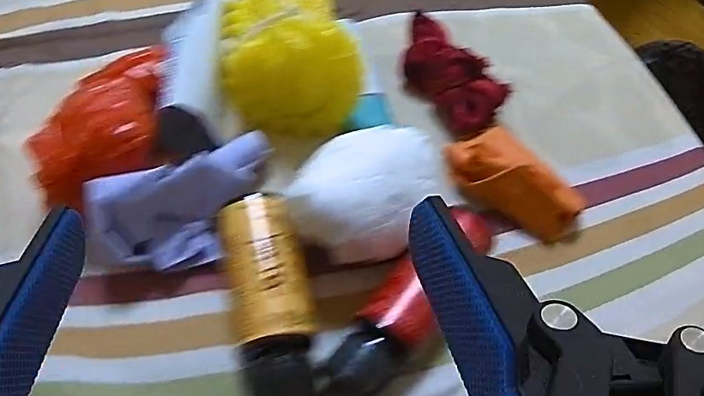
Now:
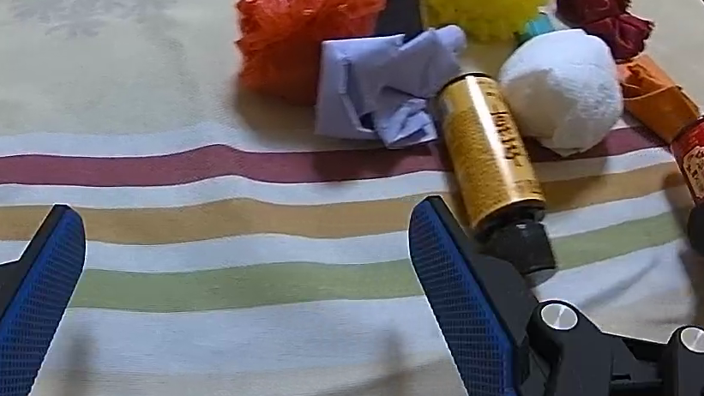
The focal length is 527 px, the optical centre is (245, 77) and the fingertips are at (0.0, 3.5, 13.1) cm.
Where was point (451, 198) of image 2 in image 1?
[228, 318]
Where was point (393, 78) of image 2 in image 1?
[163, 207]
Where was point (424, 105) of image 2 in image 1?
[207, 225]
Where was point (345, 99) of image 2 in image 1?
[109, 235]
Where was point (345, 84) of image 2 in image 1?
[107, 221]
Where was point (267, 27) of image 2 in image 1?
[39, 169]
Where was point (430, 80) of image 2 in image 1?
[210, 201]
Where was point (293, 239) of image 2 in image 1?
[76, 360]
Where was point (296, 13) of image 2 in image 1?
[59, 156]
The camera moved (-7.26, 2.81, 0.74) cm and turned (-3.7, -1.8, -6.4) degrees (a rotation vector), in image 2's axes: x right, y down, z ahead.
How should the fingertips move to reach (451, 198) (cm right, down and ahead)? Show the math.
Same point in image 1: (228, 318)
Lens distortion: too large to triangulate
Depth by eye: about 15.4 cm
Right of the camera: about 6.5 cm
Down from the camera: about 3.8 cm
From the fingertips = (right, down, depth) - fingertips = (6.5, 3.8, 15.4) - (0.0, 3.5, 13.1) = (6.5, 0.3, 2.3) cm
Would closing now pinch that exact spot? no
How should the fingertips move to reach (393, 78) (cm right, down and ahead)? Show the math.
Same point in image 1: (163, 207)
Lens distortion: small
Corrected for the turn = (163, 207) rotated by (3.7, 1.8, 6.4) degrees = (169, 162)
Shift in x = 169 - 393 = -224 px
Pixels from centre = 169 - 245 = -76 px
Depth = (focal length * move right - pixels from centre * move ahead) / shift = (527 * (-7.26) - (-76) * 0.74) / (-224) = (-3826.02 - (-56.24)) / (-224) = -3769.78 / (-224) = 16.8 cm
Right of the camera = (x - centre x) * depth / focal length = (393 - 245) * 16.8 / 527 = 4.7 cm
Down from the camera = (y - centre y) * depth / focal length = (78 - 77) * 16.8 / 527 = 0.0 cm
From the fingertips = (right, down, depth) - fingertips = (4.7, 0.0, 16.8) - (0.0, 3.5, 13.1) = (4.7, -3.5, 3.7) cm
Would closing now pinch that exact spot? no
